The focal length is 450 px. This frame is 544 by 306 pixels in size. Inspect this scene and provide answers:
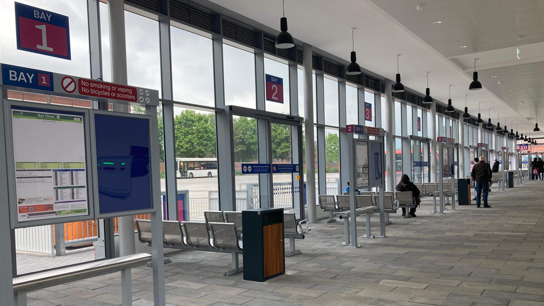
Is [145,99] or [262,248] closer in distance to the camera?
[145,99]

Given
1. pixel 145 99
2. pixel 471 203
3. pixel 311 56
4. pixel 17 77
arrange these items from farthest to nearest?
pixel 471 203 > pixel 311 56 > pixel 145 99 > pixel 17 77

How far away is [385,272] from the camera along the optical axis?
5.79 meters

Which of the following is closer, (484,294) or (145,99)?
(145,99)

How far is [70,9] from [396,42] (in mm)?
7705

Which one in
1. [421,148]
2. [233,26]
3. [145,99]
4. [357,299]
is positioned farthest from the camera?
[421,148]

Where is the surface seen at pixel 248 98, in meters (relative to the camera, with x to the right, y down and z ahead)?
(-0.55, -1.27, 10.36)

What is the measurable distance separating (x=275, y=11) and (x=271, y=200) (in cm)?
426

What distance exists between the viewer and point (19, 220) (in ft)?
9.61

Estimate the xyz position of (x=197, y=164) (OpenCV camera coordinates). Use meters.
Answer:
(-1.49, 0.22, 8.92)

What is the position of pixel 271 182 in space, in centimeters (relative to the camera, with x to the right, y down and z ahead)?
(0, 69, 1054)

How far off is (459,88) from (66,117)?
17905mm

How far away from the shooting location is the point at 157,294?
373 centimetres

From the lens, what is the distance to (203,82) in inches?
359

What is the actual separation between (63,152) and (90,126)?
0.89 feet

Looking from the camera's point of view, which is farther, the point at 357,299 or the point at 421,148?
the point at 421,148

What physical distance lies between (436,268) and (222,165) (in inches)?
194

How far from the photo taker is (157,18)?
819cm

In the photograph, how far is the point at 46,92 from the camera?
3030 millimetres

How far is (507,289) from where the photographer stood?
479cm

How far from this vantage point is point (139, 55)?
25.8ft

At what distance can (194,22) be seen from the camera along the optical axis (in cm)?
877

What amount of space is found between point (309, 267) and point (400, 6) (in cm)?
469
